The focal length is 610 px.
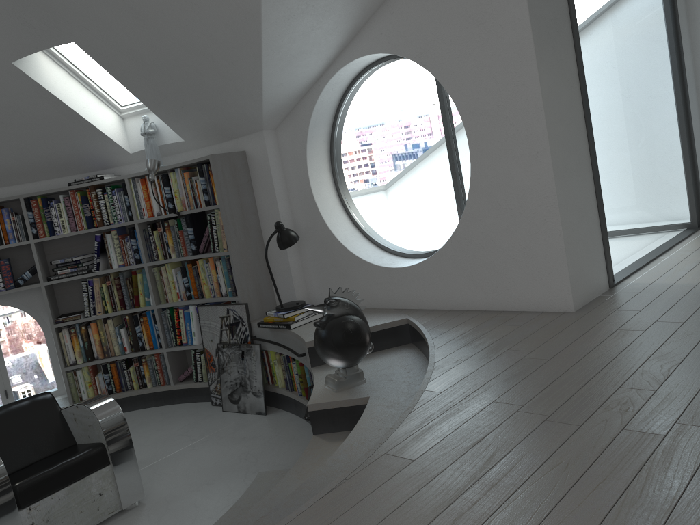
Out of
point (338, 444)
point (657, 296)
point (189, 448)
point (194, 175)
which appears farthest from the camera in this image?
point (194, 175)

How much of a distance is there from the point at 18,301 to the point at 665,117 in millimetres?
25415

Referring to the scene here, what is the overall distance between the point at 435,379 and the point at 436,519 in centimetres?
111

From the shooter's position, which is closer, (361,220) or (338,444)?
(338,444)

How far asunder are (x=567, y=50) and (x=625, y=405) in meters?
2.25

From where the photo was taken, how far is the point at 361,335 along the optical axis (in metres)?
3.34

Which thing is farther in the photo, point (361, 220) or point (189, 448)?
point (361, 220)

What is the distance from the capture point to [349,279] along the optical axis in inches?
182

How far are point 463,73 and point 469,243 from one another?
104cm

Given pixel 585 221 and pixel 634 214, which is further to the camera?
pixel 634 214

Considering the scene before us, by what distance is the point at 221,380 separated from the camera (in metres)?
4.96

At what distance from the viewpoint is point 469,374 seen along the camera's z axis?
2.74m

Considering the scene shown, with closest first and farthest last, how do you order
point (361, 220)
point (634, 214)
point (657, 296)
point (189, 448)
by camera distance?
point (657, 296)
point (189, 448)
point (361, 220)
point (634, 214)

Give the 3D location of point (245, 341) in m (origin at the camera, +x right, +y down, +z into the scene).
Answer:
(-0.84, 0.78, 4.84)

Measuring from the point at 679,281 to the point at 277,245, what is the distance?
270 cm

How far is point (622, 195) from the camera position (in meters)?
25.5

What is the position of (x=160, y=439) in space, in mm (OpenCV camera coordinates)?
(-1441, 1481, 4604)

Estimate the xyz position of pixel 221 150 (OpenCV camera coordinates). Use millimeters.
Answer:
(-1096, -802, 5152)

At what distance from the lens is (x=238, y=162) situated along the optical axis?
193 inches

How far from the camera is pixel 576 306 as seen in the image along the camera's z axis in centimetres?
345

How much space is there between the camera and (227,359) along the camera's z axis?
16.1 ft

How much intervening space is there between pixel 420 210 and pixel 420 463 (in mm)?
22395

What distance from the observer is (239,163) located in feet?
16.1
